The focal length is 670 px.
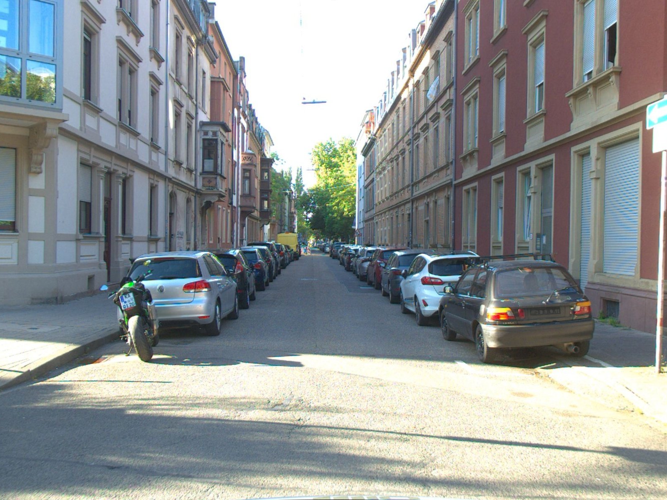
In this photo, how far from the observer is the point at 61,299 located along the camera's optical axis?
51.2 ft

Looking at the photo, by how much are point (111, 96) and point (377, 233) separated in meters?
46.3

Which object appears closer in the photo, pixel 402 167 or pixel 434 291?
pixel 434 291

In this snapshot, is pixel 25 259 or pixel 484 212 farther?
pixel 484 212

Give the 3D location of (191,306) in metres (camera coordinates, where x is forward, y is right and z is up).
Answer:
(11.39, -2.41, -0.92)

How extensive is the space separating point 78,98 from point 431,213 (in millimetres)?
21278

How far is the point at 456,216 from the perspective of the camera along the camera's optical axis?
93.8 ft

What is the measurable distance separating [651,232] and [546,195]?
20.6 feet

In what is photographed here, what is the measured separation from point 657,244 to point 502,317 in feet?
14.5

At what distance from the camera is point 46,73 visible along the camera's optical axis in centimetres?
1434

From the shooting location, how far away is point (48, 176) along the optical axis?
15.4 metres

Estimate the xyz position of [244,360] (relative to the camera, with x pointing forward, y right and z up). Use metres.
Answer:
(9.30, -1.23, -1.46)

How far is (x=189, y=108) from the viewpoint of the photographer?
31.8 metres

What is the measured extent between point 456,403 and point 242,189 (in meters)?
48.9

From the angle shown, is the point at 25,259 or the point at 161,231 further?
the point at 161,231

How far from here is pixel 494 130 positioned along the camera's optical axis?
22.8 meters

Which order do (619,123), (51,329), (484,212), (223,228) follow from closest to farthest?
(51,329) < (619,123) < (484,212) < (223,228)

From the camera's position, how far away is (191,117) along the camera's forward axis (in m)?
32.5

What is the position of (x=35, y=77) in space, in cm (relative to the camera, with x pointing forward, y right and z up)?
(1397, -621, 342)

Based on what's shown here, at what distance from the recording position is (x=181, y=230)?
30.4 metres

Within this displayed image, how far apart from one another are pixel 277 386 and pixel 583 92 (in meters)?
11.1

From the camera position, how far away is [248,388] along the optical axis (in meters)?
7.43

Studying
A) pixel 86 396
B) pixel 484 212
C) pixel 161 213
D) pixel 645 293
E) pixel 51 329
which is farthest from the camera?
pixel 161 213
